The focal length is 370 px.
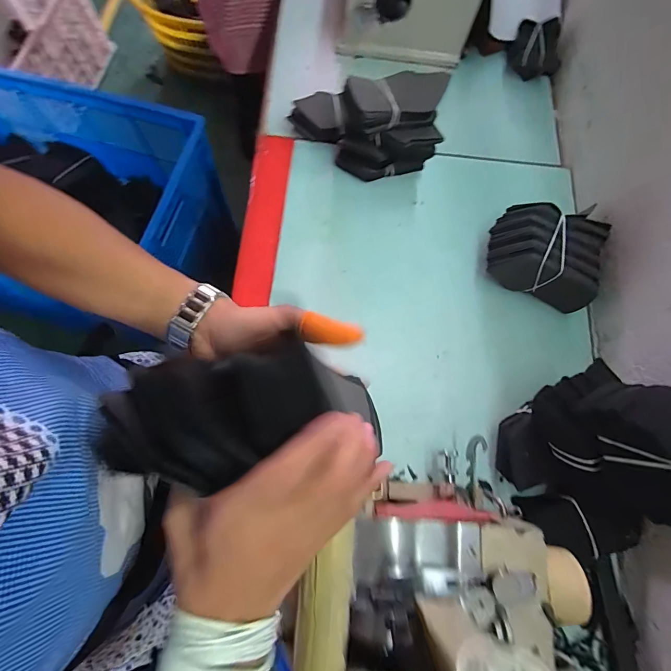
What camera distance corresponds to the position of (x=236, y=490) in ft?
0.666

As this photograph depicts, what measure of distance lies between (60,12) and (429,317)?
6.226ft

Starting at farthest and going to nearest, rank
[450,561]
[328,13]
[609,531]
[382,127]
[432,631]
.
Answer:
[328,13] > [382,127] > [609,531] > [450,561] > [432,631]

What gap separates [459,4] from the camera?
618 millimetres

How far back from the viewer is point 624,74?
1.873 feet

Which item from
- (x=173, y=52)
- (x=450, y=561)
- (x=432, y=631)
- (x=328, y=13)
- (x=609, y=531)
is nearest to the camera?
(x=432, y=631)

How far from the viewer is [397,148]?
56.4cm

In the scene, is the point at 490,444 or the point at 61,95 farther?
the point at 61,95

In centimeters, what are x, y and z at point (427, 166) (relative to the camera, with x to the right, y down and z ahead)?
(15.3, -28.3, 61.9)

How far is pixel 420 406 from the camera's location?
0.512 meters

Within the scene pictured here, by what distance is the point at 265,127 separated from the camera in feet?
2.110

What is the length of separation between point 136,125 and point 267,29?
45.9 cm

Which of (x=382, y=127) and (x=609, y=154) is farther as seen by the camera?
(x=609, y=154)

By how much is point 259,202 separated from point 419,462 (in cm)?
45.6

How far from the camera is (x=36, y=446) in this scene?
0.593ft

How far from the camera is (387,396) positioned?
51.5 centimetres

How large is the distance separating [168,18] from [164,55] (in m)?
0.232

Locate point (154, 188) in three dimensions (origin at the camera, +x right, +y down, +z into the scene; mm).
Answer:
(-623, -508, 1272)

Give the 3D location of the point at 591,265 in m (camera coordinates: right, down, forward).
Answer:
(0.343, -0.094, 0.495)

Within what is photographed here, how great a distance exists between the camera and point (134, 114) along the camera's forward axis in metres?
1.017

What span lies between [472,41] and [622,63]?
25.5 centimetres

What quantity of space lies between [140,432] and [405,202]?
520 millimetres

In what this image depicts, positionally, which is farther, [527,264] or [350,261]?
[350,261]
